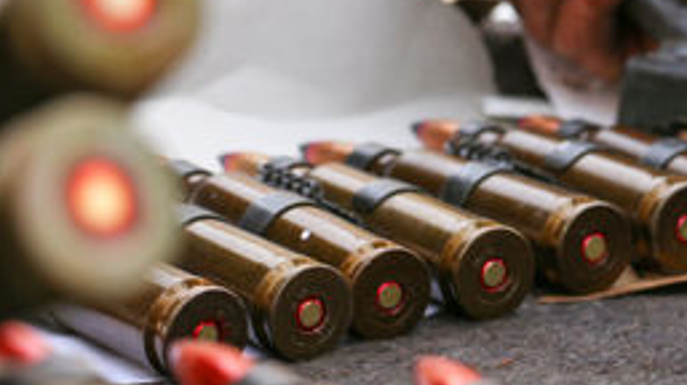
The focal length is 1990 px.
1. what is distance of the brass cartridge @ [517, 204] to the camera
~616 mm
